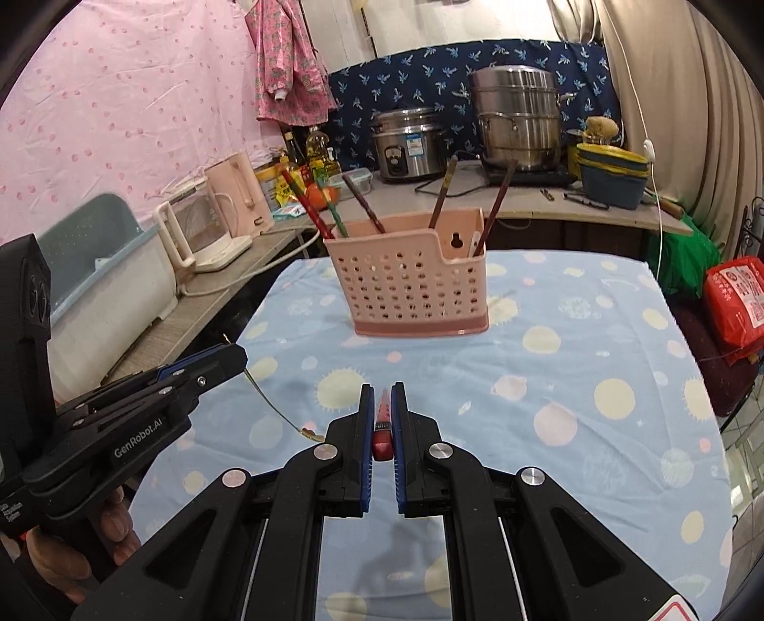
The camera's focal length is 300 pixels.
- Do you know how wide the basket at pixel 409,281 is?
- 18.0 centimeters
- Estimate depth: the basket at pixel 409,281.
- 34.3 centimeters
